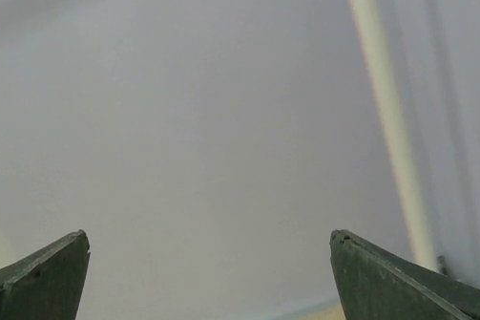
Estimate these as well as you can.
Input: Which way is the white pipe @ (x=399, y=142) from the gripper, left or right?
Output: right
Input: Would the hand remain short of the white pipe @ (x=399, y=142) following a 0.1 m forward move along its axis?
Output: yes
